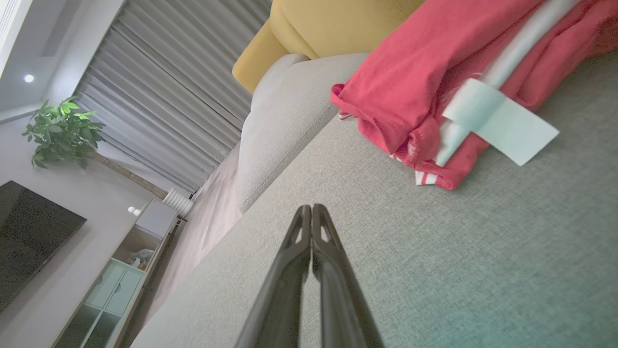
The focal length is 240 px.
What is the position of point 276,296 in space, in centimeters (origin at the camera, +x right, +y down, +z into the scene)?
(-0.9, 2.8, 6.4)

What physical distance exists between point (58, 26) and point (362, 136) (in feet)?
13.328

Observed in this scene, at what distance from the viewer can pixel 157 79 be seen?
10.318 feet

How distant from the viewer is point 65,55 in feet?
9.159

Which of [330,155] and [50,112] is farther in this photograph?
[50,112]

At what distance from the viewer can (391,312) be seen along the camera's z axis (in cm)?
14.0

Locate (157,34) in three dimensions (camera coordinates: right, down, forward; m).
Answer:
(-1.922, -2.006, 2.909)

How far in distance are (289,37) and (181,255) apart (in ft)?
6.809

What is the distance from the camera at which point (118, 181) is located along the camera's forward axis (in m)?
3.094

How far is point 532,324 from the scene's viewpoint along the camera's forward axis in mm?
97

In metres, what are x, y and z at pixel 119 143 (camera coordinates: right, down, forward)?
(-2.800, -0.736, 3.438)

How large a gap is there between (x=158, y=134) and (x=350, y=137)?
3998 mm

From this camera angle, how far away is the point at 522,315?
10.1 cm

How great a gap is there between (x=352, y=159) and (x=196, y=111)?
147.92 inches

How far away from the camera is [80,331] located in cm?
166.3

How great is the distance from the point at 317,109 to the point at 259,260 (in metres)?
0.429

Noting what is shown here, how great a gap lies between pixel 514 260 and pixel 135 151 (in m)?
4.417

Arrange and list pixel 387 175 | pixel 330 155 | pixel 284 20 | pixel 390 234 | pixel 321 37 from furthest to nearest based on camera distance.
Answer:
pixel 284 20 > pixel 321 37 > pixel 330 155 > pixel 387 175 > pixel 390 234

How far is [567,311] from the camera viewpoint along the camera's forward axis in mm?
91

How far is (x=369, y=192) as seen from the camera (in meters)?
0.208

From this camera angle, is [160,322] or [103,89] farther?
[103,89]

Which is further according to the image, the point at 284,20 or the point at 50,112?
the point at 50,112

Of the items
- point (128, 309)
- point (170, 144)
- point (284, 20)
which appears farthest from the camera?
point (170, 144)
